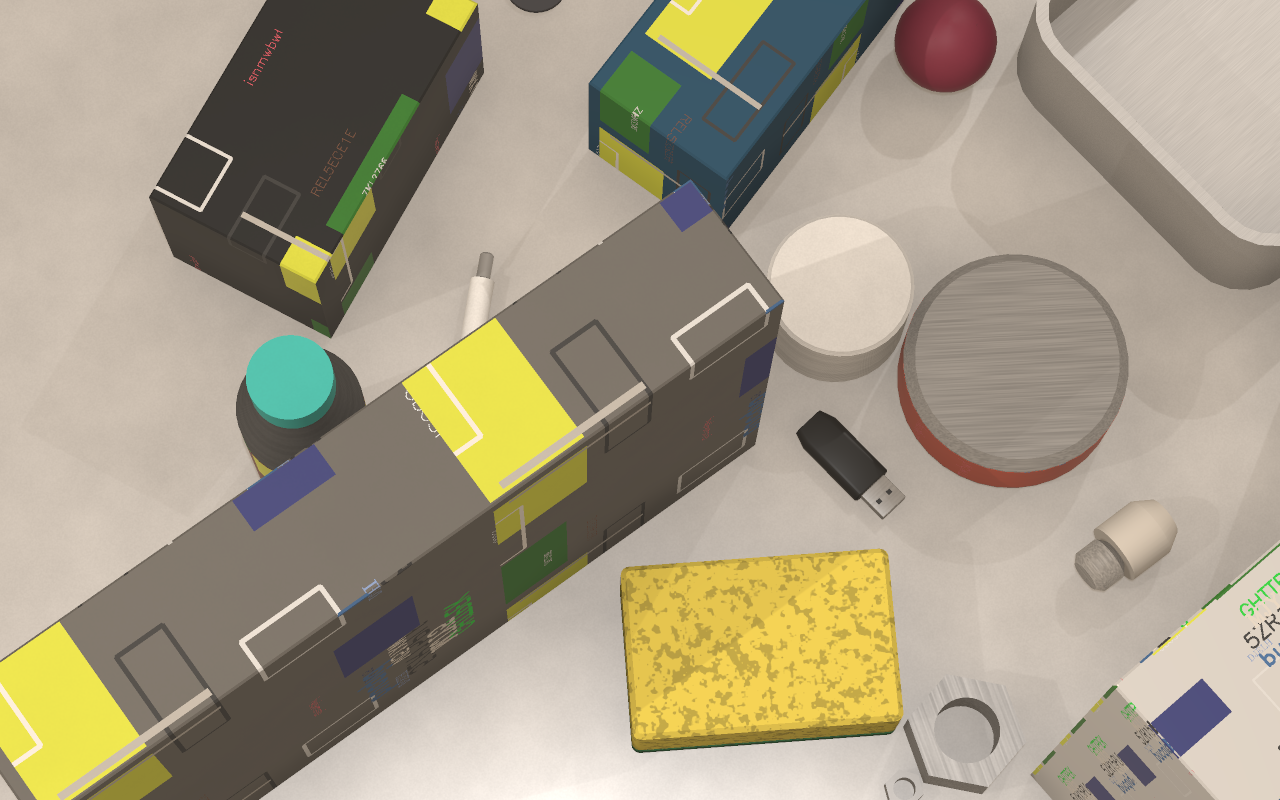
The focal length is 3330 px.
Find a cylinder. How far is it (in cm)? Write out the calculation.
Position in the image: (840, 297)
Edges: (834, 215), (850, 379)
Span in the image = sqrt((850 - 834)^2 + (379 - 215)^2) = 165 px
Real span ≈ 6.3 cm
Depth = focal length * real span / span in the image = 3330 * 6.3 / 165 = 127.1 cm
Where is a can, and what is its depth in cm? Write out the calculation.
Position in the image: (1012, 370)
Edges: (951, 470), (1071, 270)
Span in the image = sqrt((1071 - 951)^2 + (470 - 270)^2) = 233 px
Real span ≈ 8.8 cm
Depth = focal length * real span / span in the image = 3330 * 8.8 / 233 = 125.8 cm
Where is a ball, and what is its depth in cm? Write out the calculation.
Position in the image: (945, 43)
Edges: (895, 46), (996, 46)
Span in the image = 996 - 895 = 101 px
Real span ≈ 3.9 cm
Depth = focal length * real span / span in the image = 3330 * 3.9 / 101 = 128.6 cm
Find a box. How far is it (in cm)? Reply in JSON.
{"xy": [317, 146], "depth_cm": 122.3}
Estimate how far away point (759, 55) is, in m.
1.23
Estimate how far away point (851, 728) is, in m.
1.23
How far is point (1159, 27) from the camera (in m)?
1.32
